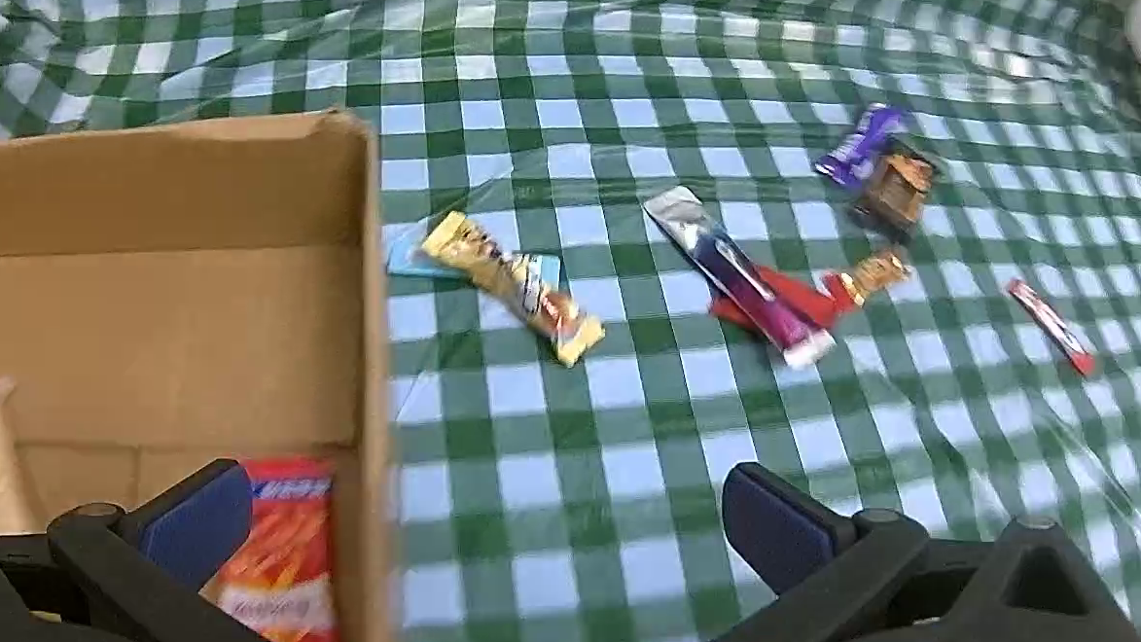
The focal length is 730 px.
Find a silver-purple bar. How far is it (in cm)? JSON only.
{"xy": [736, 275], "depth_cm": 45.4}
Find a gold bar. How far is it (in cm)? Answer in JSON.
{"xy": [513, 285], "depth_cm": 43.6}
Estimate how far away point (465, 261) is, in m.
0.442
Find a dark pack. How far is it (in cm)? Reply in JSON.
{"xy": [897, 188], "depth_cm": 50.4}
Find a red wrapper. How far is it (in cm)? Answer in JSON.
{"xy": [800, 300], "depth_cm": 45.3}
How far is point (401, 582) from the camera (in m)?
0.352
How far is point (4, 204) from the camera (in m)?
0.368
